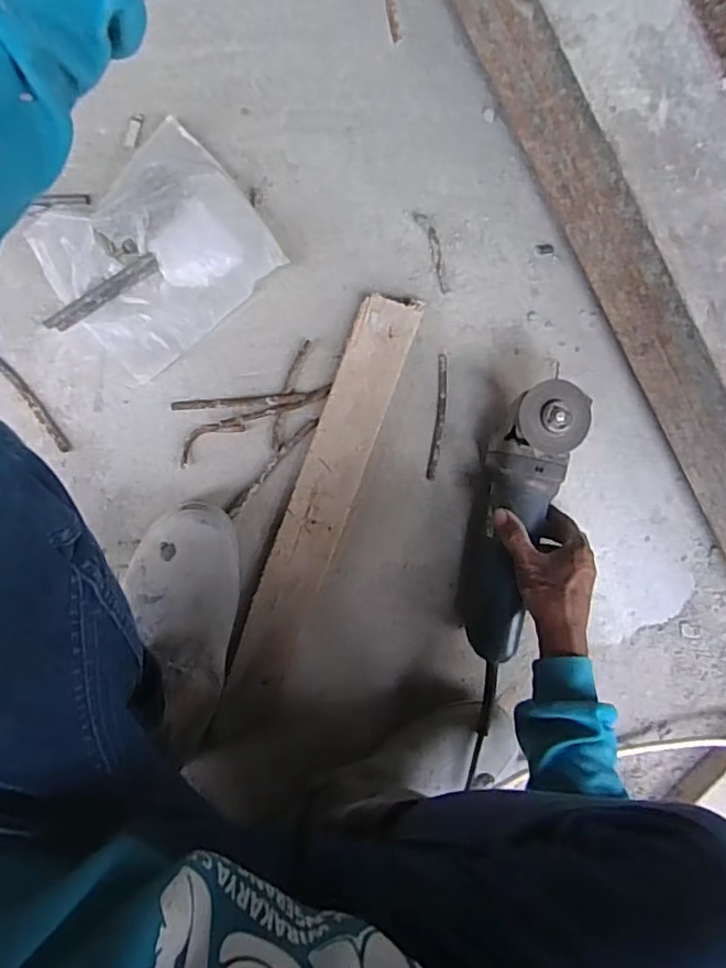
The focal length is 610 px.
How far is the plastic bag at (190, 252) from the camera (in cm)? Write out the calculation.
Edges: (69, 327), (242, 193)
Actual size ≈ 20.7 cm
Size in the image = √((242 - 69)² + (327 - 193)²) = 219 px
Distance from the camera = focal length × actual size / size in the image = 610 × 20.7 / 219 = 57.7 cm
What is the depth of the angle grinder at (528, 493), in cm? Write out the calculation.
Edges: (564, 379), (475, 652)
Actual size ≈ 28.5 cm
Size in the image = √((564 - 475)² + (652 - 379)²) = 287 px
Distance from the camera = focal length × actual size / size in the image = 610 × 28.5 / 287 = 60.6 cm
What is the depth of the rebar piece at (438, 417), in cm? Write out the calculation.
Edges: (445, 355), (431, 481)
Actual size ≈ 13.3 cm
Size in the image = √((445 - 431)² + (481 - 355)²) = 127 px
Distance from the camera = focal length × actual size / size in the image = 610 × 13.3 / 127 = 63.9 cm
